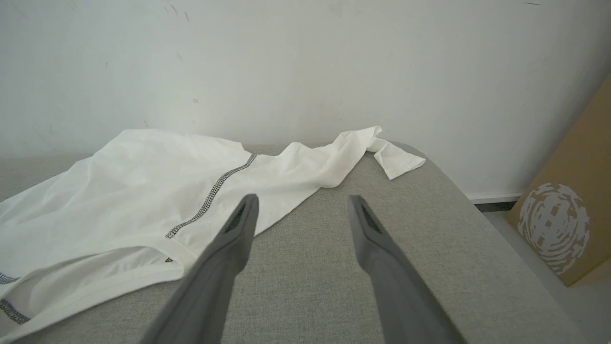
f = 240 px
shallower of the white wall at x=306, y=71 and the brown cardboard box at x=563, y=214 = The white wall
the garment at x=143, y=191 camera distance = 29.4 centimeters
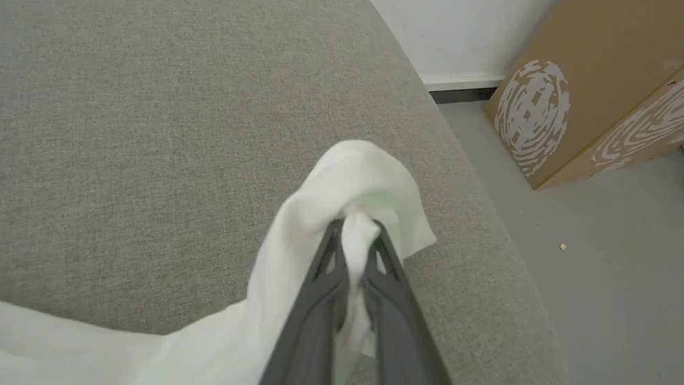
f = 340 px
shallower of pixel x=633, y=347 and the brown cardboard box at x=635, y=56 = The brown cardboard box at x=635, y=56
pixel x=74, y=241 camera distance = 16.1 centimeters
